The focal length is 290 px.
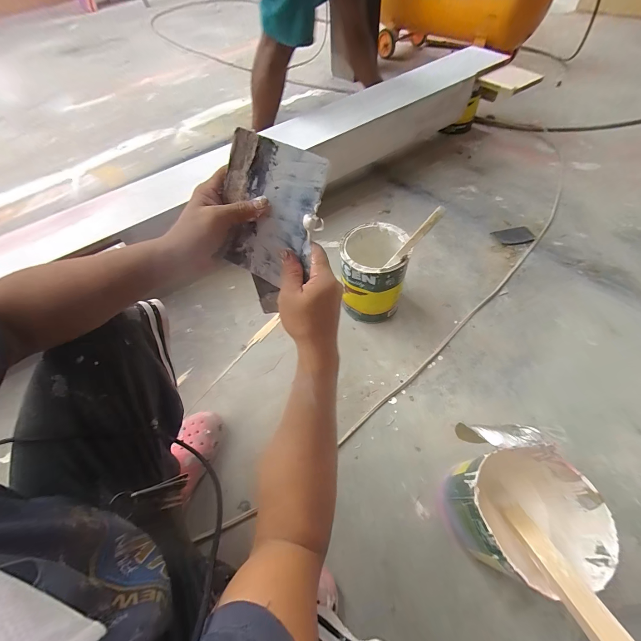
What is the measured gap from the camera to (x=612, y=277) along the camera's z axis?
84.0cm

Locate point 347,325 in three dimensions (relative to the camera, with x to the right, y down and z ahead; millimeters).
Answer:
(74, 15, 802)

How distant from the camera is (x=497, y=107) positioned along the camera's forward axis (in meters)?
1.38

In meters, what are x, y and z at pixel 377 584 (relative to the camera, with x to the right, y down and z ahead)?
(0.102, 0.475, 0.517)

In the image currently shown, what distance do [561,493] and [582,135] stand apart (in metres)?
1.52

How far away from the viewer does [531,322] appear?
2.509 ft

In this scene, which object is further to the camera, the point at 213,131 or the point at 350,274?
the point at 213,131

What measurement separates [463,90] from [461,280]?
83.2 centimetres

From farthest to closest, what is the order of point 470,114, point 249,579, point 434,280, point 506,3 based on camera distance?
point 506,3, point 470,114, point 434,280, point 249,579

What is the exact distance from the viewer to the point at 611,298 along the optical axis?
77.6 centimetres

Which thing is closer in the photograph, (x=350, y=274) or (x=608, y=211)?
(x=350, y=274)

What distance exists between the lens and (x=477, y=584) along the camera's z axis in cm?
49.7

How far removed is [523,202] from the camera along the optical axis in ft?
3.40

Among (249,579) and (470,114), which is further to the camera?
(470,114)

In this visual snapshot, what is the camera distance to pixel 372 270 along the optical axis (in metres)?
0.63

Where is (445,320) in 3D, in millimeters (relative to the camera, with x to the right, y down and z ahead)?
(344, -1, 789)

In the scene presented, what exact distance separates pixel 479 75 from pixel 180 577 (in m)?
1.65

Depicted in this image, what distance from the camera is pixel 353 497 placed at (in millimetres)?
590

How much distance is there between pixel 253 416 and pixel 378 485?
31.7 centimetres

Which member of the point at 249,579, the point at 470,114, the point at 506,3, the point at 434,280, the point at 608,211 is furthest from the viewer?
the point at 506,3

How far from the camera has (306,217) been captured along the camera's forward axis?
0.30 metres

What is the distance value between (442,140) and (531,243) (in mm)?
611

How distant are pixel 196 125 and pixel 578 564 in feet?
7.84
